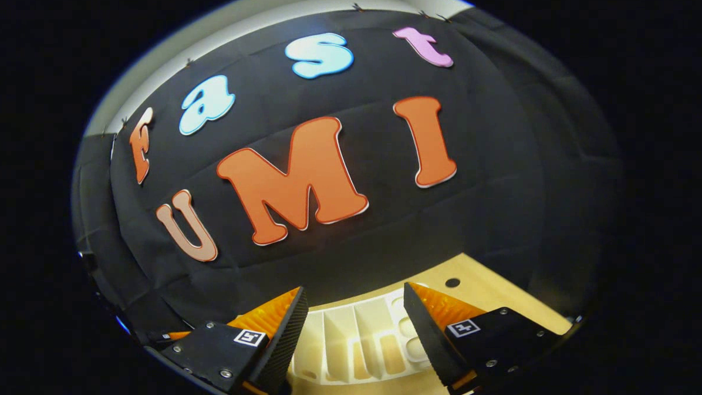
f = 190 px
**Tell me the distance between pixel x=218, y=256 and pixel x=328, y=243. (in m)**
Looks like 0.407 m.

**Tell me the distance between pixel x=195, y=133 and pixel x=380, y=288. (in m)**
Looks like 0.891 m.

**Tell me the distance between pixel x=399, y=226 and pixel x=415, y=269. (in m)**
Looks like 0.227 m.

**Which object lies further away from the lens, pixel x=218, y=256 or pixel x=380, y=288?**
That would be pixel x=380, y=288.

